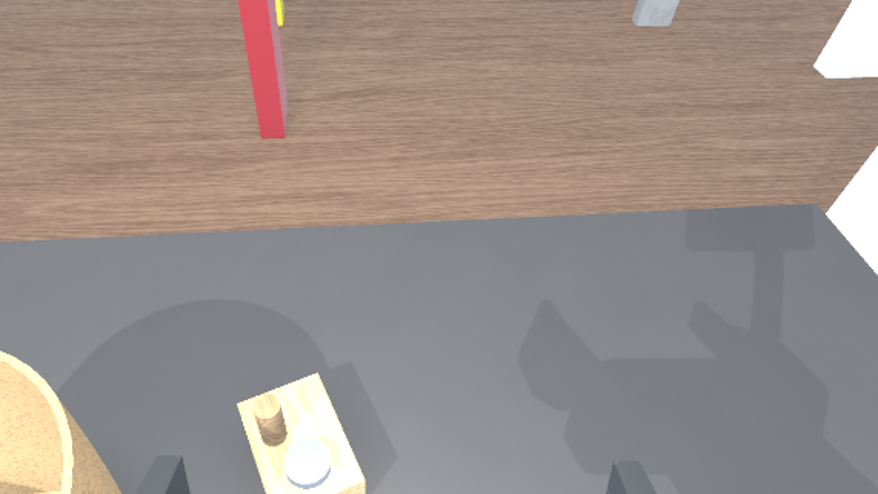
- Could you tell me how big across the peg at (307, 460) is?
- Approx. 26 millimeters
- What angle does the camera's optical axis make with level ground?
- Approx. 46°
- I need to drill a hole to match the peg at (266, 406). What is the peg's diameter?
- Approx. 15 millimeters
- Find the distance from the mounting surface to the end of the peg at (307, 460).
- Approx. 7 millimeters
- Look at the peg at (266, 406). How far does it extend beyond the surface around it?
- Approx. 34 millimeters
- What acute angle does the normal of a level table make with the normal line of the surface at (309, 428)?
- Approx. 0°
